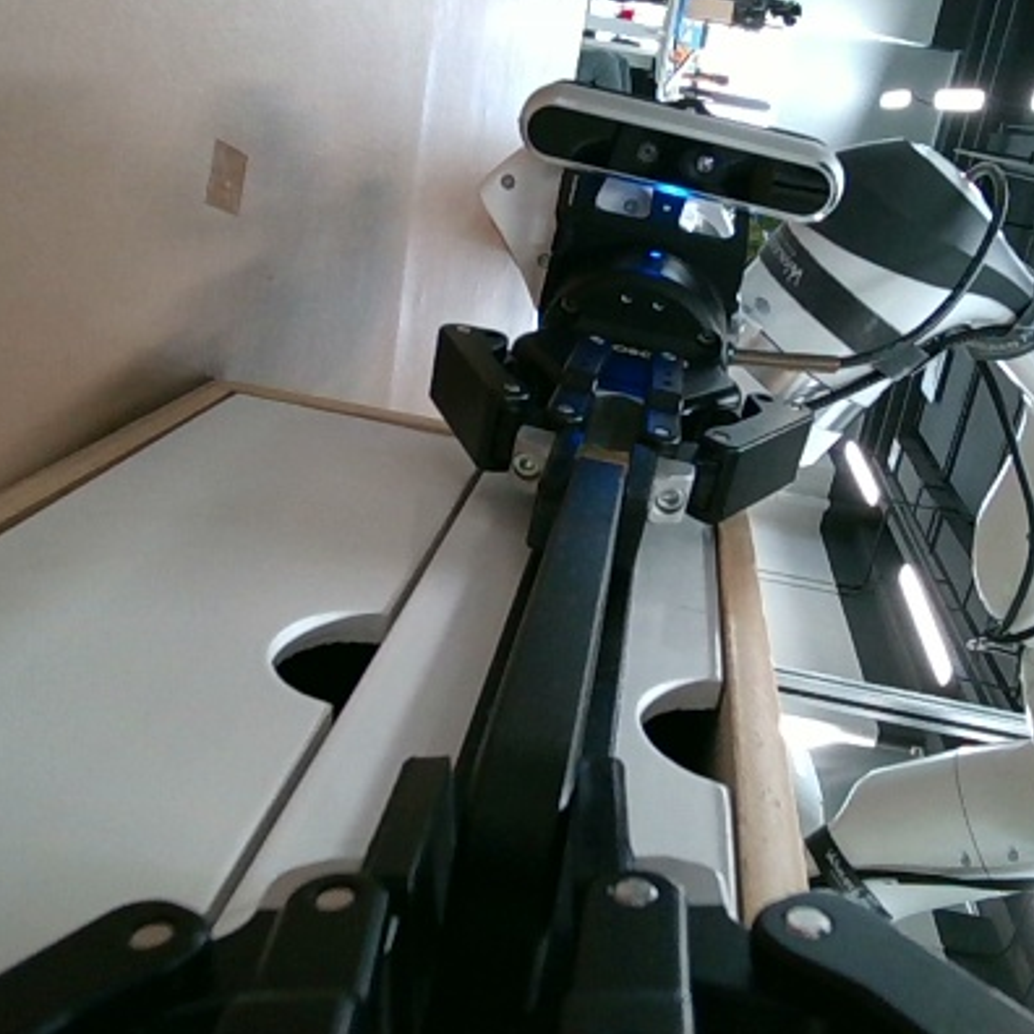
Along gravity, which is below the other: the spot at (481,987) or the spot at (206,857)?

The spot at (206,857)

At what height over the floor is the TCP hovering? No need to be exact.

154 millimeters

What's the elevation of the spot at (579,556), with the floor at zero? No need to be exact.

156 millimeters

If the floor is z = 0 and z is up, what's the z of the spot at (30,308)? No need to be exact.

0 millimeters

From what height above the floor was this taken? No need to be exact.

160 millimeters

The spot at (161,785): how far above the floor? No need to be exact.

90 millimeters

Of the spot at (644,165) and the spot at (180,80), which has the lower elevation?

The spot at (180,80)

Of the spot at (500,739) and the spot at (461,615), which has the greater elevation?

The spot at (500,739)

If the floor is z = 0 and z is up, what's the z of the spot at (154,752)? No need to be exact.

84 millimeters

